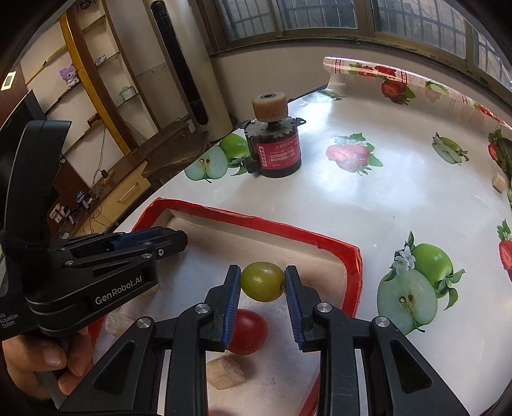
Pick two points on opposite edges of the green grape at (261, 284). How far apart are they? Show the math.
Real size: about 2.5 cm
Edge pixels: (260, 302), (264, 261)
Apparent size = sqrt((264 - 260)^2 + (302 - 261)^2) = 41 px
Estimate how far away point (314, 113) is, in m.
0.298
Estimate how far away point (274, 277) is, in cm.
11.1
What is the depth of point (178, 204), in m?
0.181
